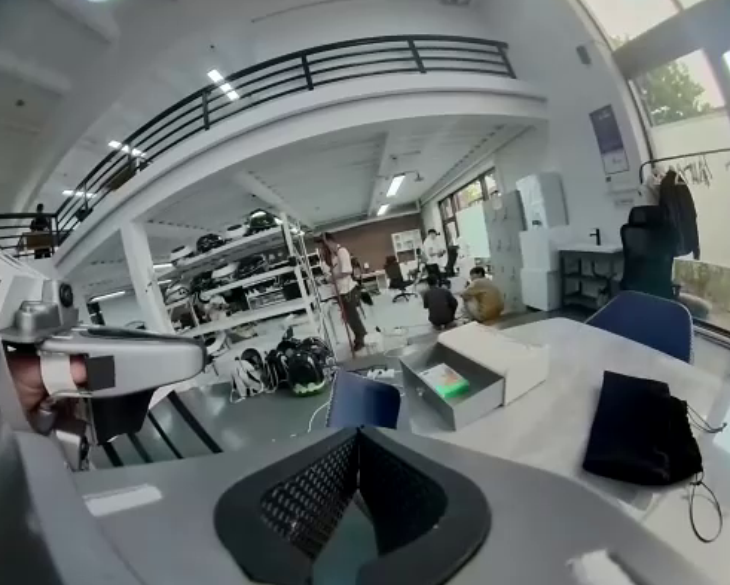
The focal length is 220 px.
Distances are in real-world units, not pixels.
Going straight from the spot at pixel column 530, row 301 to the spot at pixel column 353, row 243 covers 464cm.
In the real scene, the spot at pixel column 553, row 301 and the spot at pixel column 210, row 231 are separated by 604cm, point to point.
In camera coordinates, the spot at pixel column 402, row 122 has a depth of 196cm.
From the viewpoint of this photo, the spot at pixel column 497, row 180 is 316cm away.
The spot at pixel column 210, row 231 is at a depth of 425cm.
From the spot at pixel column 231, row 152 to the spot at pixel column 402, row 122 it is 168cm.
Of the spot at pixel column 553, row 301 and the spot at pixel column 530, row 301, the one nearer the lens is the spot at pixel column 553, row 301.
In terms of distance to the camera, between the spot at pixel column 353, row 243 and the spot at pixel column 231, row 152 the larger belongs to the spot at pixel column 353, row 243.
